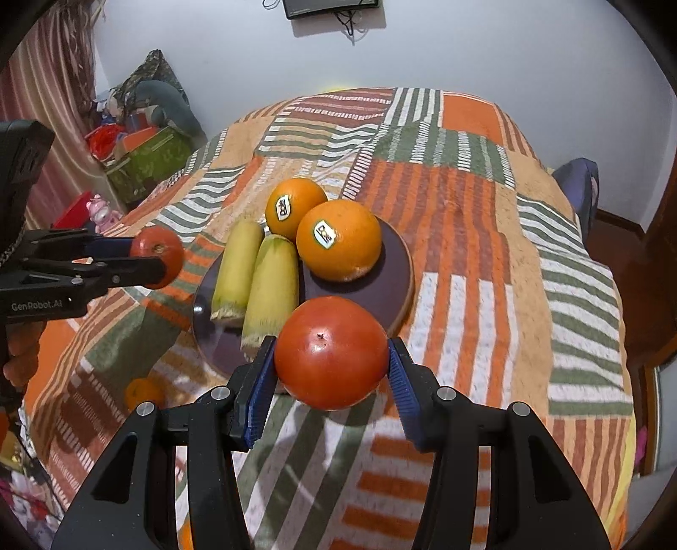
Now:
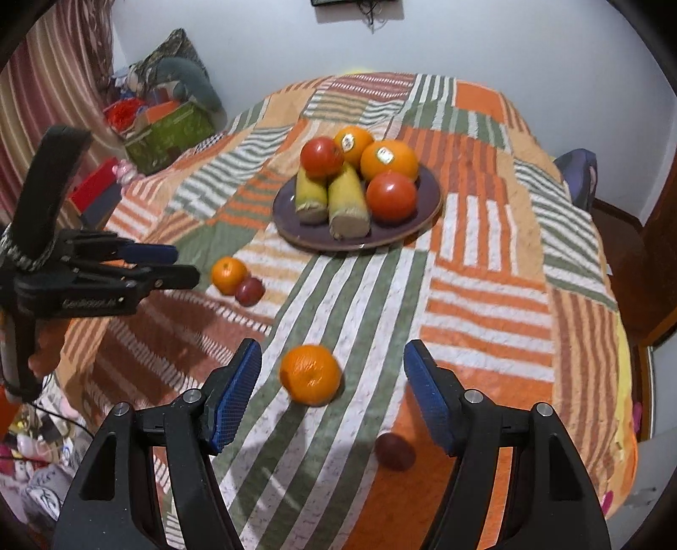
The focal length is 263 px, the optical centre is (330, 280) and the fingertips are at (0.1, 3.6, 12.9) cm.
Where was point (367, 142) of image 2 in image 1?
[310, 204]
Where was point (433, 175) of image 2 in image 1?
[405, 243]
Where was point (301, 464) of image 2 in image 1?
out of view
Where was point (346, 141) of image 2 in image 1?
[281, 207]
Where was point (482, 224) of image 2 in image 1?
[468, 331]
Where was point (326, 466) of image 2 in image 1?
out of view
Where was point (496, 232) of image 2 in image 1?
[488, 343]
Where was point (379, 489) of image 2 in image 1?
out of view
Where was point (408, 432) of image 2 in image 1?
out of view
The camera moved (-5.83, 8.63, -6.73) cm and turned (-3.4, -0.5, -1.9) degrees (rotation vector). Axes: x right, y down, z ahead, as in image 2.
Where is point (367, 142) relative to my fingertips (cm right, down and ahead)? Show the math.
In image 1: (310, 204)
Lens distortion: too large to triangulate
Estimated depth ≈ 28.3 cm
Right of the camera ≈ 4.4 cm
Down from the camera ≈ -16.7 cm
Offset = (right, down, depth) − fingertips = (4.4, -16.7, 28.3) − (0.1, 3.6, 12.9) = (4.3, -20.3, 15.4) cm
Is that point where the fingertips would close? no
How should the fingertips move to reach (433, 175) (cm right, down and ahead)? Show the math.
In image 1: (405, 243)
Lens distortion: too large to triangulate
Estimated depth ≈ 27.0 cm
Right of the camera ≈ 11.9 cm
Down from the camera ≈ -12.2 cm
Offset = (right, down, depth) − fingertips = (11.9, -12.2, 27.0) − (0.1, 3.6, 12.9) = (11.8, -15.8, 14.1) cm
Is that point where the fingertips would close? no
